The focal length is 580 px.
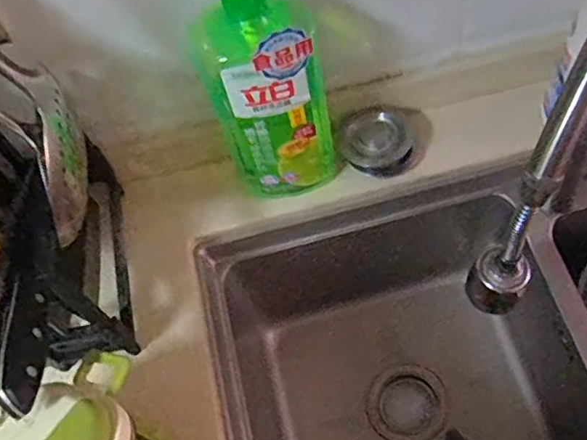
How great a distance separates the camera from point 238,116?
0.554m

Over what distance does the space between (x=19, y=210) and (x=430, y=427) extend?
535mm

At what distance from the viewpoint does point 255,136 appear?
1.895 feet

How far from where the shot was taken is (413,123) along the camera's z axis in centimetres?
69.3

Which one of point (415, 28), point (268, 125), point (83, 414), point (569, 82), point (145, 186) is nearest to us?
point (569, 82)

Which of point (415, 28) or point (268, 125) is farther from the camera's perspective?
point (415, 28)

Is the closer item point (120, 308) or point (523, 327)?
point (120, 308)

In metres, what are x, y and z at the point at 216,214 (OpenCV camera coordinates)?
(-0.087, -0.005, 0.682)

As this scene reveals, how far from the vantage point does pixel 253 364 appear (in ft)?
2.547

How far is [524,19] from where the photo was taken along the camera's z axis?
63.5cm

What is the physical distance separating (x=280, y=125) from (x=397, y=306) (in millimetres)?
364

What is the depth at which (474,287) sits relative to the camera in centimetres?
49.1

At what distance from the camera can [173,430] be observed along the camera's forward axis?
55.7cm

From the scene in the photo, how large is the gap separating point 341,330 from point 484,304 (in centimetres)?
34.7

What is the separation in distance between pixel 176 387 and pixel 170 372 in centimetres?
1.7

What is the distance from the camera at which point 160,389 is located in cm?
57.8

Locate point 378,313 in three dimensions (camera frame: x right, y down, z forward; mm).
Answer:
(123, 135, 815)

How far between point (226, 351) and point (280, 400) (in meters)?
0.183

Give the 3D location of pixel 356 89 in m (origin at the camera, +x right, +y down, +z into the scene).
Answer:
(0.075, -0.150, 0.685)

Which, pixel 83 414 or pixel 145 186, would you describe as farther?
pixel 145 186

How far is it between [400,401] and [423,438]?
56 millimetres

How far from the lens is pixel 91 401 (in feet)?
1.328

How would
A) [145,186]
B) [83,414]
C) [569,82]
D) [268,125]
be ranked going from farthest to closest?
[145,186]
[268,125]
[83,414]
[569,82]
